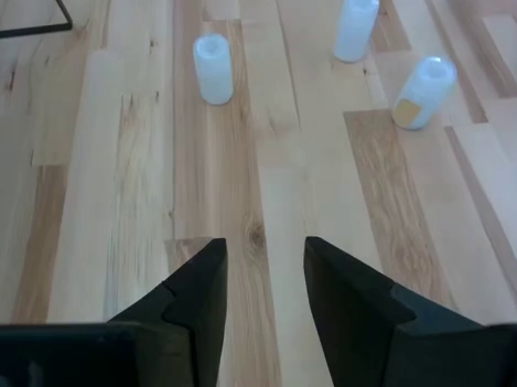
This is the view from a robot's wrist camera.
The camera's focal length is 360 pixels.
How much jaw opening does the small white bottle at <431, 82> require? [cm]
3.4
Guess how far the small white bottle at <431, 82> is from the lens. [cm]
28.5
